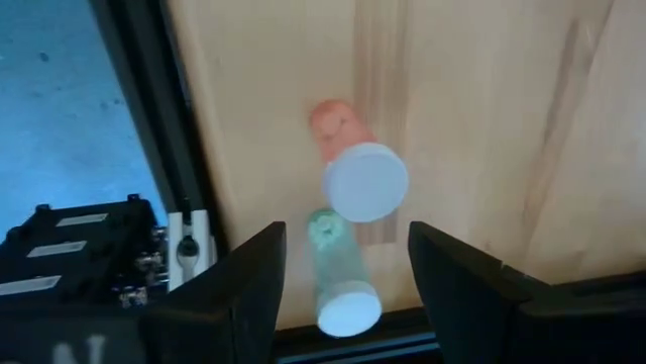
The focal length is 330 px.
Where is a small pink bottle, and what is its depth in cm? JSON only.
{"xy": [366, 173], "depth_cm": 9.9}
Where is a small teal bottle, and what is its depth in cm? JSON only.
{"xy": [348, 304], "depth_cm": 12.7}
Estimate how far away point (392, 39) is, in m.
0.141
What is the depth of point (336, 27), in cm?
13.5
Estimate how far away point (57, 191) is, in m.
1.009
